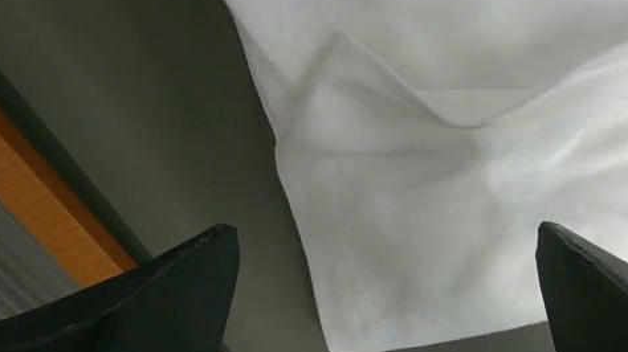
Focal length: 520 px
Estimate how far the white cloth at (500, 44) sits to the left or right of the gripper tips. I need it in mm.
Right: 36 millimeters.

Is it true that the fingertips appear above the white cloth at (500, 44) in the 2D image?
No.

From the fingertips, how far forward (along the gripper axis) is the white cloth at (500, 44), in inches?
2.2 inches.

